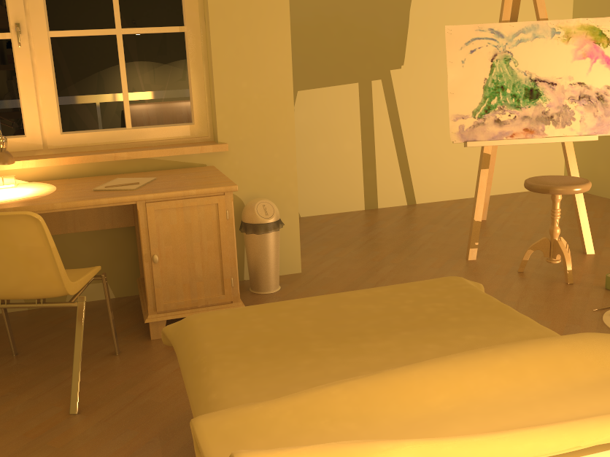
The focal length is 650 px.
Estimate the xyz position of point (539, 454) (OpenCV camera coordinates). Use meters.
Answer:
(0.50, 0.48, 1.40)

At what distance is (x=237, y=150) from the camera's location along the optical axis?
3.71 meters

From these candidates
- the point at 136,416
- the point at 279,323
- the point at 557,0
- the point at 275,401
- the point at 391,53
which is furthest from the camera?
the point at 557,0

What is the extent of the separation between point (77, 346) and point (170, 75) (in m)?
1.76

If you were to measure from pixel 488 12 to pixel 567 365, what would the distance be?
4442 mm

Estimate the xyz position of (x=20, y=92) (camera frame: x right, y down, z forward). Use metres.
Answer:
(-1.53, -0.73, 3.41)

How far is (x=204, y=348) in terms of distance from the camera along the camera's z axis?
6.58ft

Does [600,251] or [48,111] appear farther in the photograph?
[600,251]

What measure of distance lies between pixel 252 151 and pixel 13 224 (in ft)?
5.35

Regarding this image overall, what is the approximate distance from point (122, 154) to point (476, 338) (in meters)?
2.24

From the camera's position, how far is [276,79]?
3688mm

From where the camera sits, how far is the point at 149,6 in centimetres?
354

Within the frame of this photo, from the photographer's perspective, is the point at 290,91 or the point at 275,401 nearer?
the point at 275,401

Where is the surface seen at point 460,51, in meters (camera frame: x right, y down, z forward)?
(0.95, -1.09, 3.99)

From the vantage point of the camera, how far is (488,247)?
4.37 metres

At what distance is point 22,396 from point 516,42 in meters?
3.36

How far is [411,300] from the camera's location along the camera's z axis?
7.63 feet

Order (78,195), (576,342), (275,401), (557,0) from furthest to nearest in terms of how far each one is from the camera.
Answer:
1. (557,0)
2. (78,195)
3. (576,342)
4. (275,401)

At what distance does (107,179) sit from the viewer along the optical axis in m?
3.35

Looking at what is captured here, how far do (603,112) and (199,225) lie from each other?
103 inches

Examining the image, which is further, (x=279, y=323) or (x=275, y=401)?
(x=279, y=323)

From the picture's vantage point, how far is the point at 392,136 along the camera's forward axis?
5.51m

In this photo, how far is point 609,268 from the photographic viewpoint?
12.7ft
